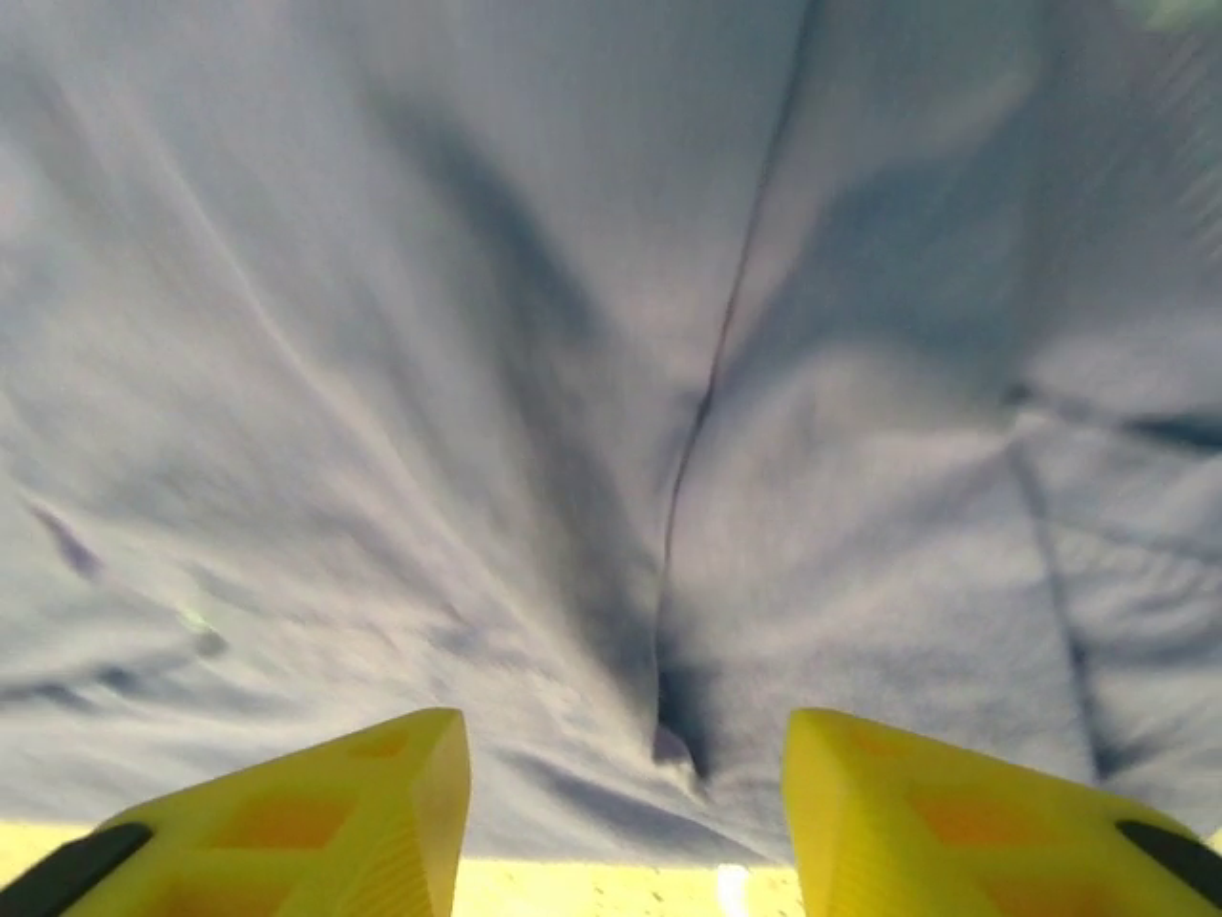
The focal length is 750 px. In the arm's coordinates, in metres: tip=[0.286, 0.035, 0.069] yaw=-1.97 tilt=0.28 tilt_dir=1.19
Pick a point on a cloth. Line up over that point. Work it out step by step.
Cloth: pixel (631, 381)
Going straight down, the gripper lands at: (710, 505)
Gap right in the image ≈ -0.016 m
Gap up in the image ≈ 0.025 m
Image right, in the arm's axes = (cos(yaw), sin(yaw)) = (cos(-1.97), sin(-1.97)) = (-0.389, -0.921)
Image up, in the arm's axes = (-sin(yaw), cos(yaw)) = (0.921, -0.389)
Move = gap right × image right + gap up × image up = -0.016 × (-0.389, -0.921) + 0.025 × (0.921, -0.389) = (0.029, 0.005) m
Target = tip + move = (0.286, 0.035) + (0.029, 0.005) = (0.315, 0.040) m
Distance to move = √(0.029² + 0.005²) = 0.029 m
Lined up before moving (within 0.02 m)? 0.029 ≥ 0.02, so no
